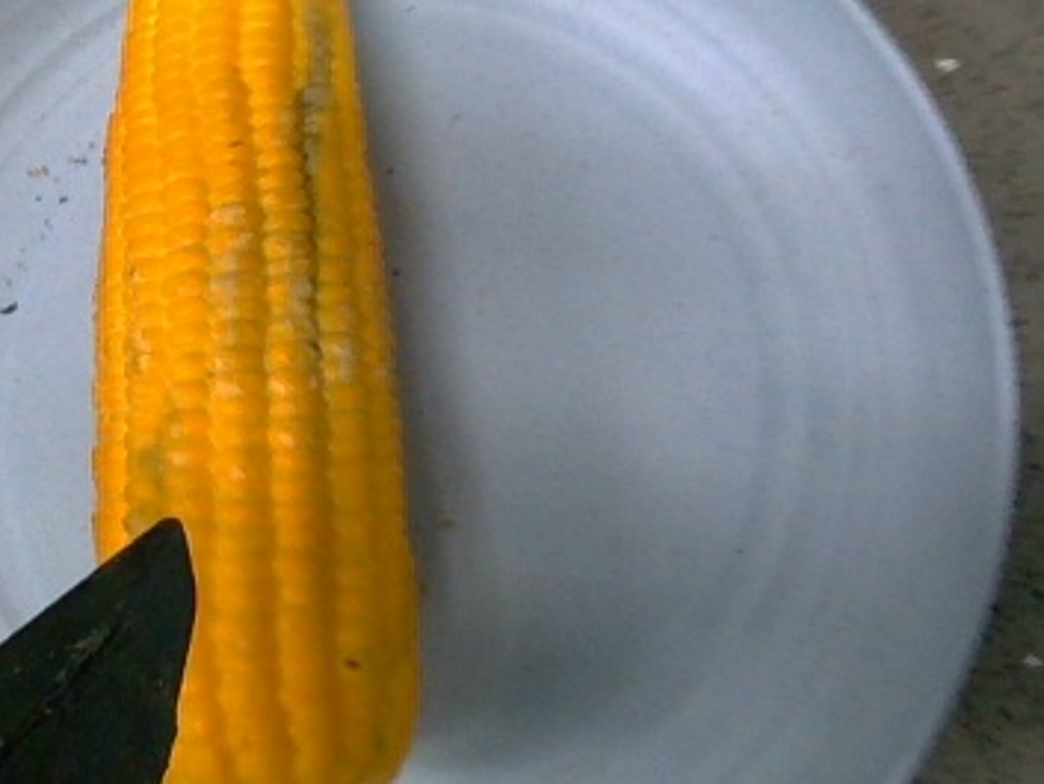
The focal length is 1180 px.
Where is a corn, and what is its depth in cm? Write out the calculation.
Position in the image: (252, 344)
Edges: (95, 369), (395, 339)
Span in pixels = sqrt((395 - 95)**2 + (369 - 339)**2) = 301 px
Real span ~ 4.7 cm
Depth = focal length * real span / span in pixels = 1180 * 4.7 / 301 = 18.4 cm
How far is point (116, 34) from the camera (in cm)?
23.4
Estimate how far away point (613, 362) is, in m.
0.223
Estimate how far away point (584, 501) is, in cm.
21.6
